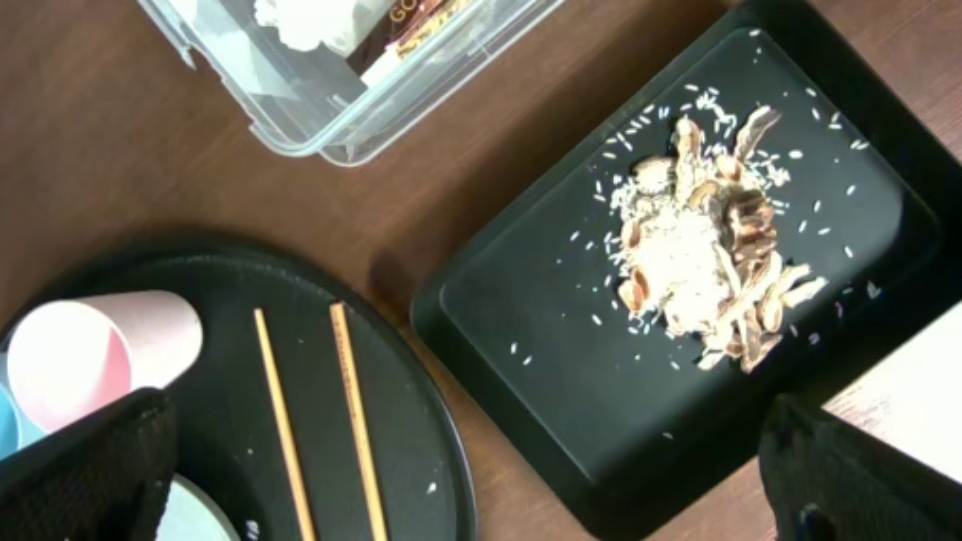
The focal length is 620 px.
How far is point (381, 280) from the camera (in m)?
0.39
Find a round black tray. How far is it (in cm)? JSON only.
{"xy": [231, 277], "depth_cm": 39.9}
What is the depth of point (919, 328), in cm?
31.0
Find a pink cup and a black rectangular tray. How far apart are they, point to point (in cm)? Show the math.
Pink cup: pixel (105, 345), depth: about 35.2 cm
Black rectangular tray: pixel (631, 426), depth: about 36.9 cm
Difference across the image: about 31.2 cm
Depth difference = 36.9 - 35.2 = 1.7 cm
Straight-line distance = sqrt(difference across the image^2 + depth difference^2) = sqrt(31.2^2 + 1.7^2) = 31.2 cm
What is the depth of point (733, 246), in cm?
35.3
